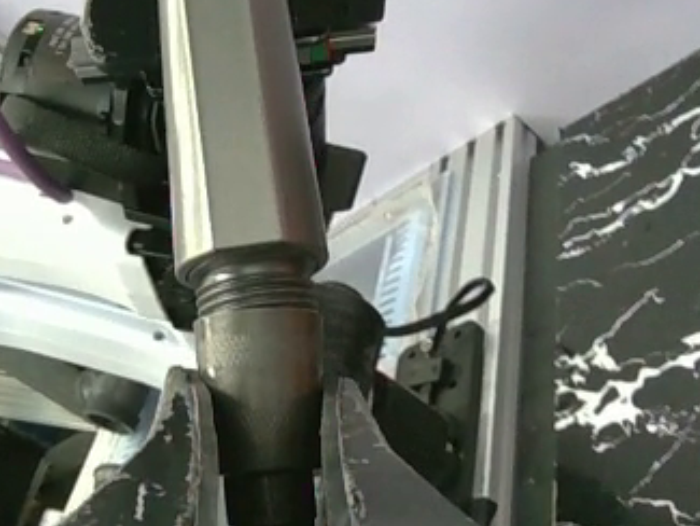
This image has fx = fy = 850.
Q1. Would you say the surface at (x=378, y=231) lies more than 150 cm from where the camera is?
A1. no

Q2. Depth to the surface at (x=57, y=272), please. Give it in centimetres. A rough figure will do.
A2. 39 cm

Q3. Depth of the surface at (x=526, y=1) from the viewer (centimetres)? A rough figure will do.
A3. 61 cm

